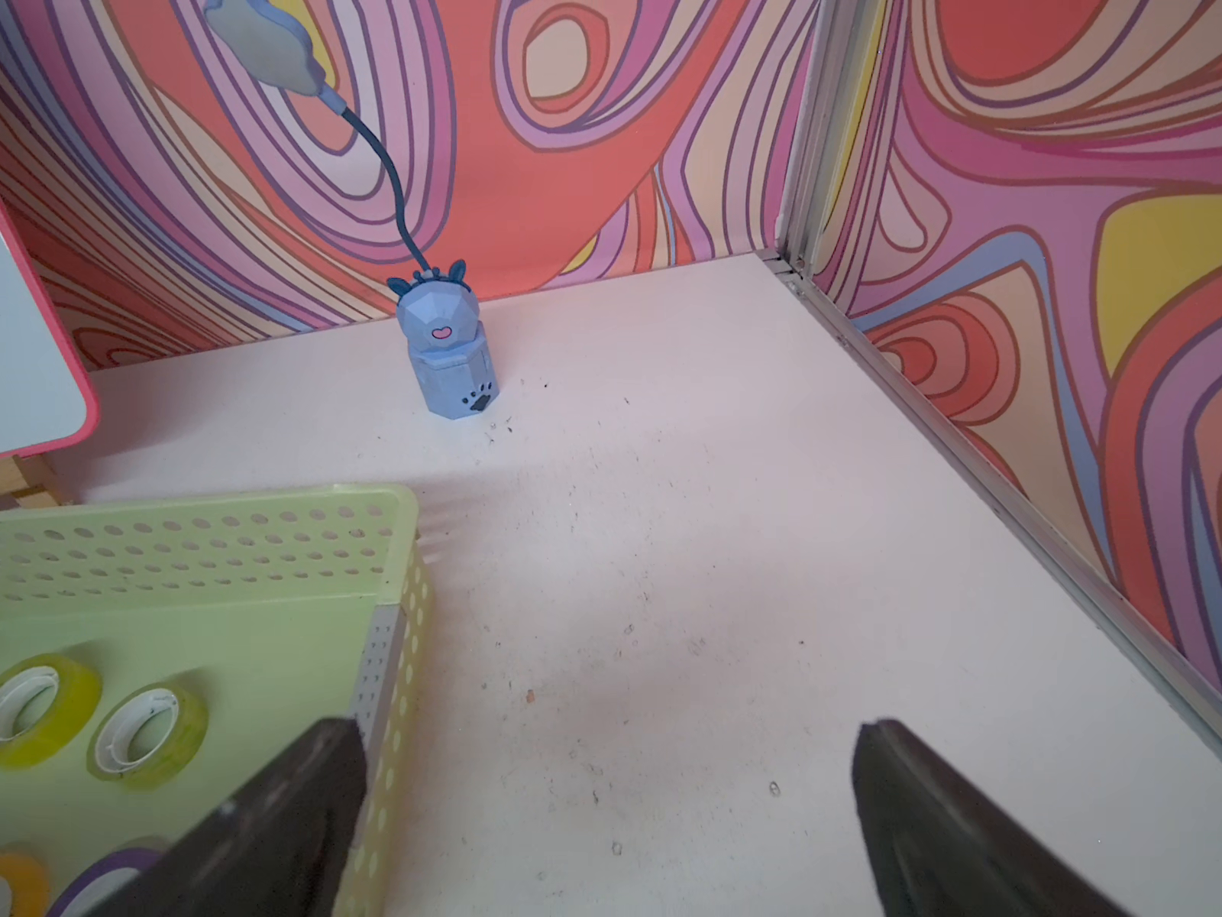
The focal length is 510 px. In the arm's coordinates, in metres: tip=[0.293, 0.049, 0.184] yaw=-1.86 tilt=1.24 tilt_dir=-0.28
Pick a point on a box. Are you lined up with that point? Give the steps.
Box: pixel (169, 539)
Spot straight below the gripper: (631, 892)
Offset right in the picture ≈ -0.246 m
Offset up in the picture ≈ 0.129 m
Picture right, in the arm's axes = (cos(yaw), sin(yaw)) = (cos(-1.86), sin(-1.86)) = (-0.285, -0.958)
Picture up, in the arm's axes = (-sin(yaw), cos(yaw)) = (0.958, -0.285)
Move = offset right × picture right + offset up × picture up = -0.246 × (-0.285, -0.958) + 0.129 × (0.958, -0.285) = (0.194, 0.199) m
New position = tip + move = (0.293, 0.049) + (0.194, 0.199) = (0.487, 0.248) m
Distance to move = √(0.194² + 0.199²) = 0.278 m
Lined up (within 0.02 m)? 0.278 ≥ 0.02, so no
